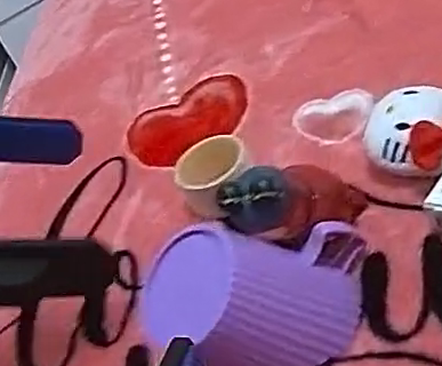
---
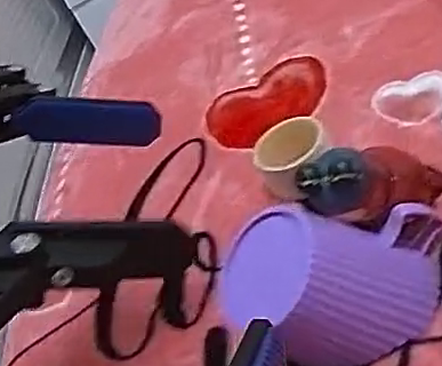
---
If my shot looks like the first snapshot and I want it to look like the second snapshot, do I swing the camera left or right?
left
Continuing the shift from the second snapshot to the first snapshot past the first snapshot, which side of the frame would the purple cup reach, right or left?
left
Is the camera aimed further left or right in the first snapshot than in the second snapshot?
right
